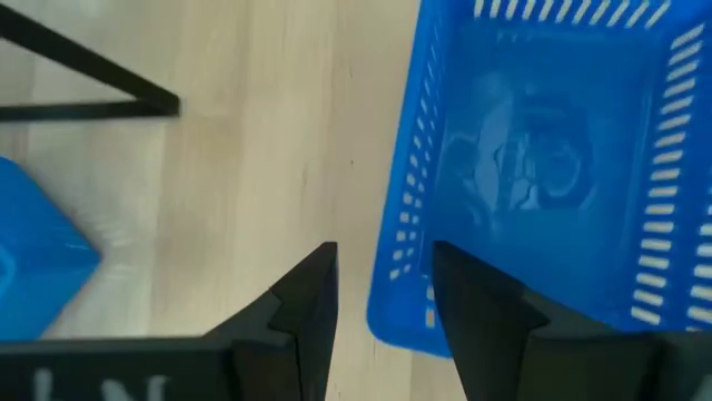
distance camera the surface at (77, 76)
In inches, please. about 8.6 in
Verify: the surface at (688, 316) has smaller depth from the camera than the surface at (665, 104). yep
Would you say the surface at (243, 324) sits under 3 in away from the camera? yep
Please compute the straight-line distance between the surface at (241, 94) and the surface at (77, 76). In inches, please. about 4.5 in
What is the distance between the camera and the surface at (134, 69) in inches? about 8.2 in
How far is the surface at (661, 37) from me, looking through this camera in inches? about 6.1 in
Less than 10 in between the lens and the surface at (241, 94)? yep
